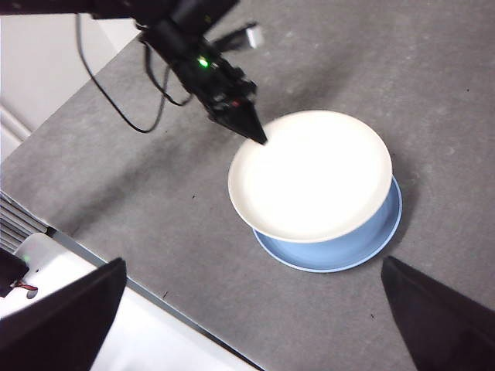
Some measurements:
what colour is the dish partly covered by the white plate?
It's blue.

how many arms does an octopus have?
An octopus has eight arms.

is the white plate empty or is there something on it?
The white plate is empty.

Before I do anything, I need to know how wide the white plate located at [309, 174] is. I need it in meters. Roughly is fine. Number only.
0.19

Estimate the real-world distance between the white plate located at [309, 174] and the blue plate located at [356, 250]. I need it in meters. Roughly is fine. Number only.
0.11

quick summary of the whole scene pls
A white plate sits over a blue dish on a dark grey surface. A black robot arm with a looping cable reaches in from the top left, with its tip at the edge of the white plate. There's a white surface at the lower left, and dark blurry shapes at the left and right edges of the view.

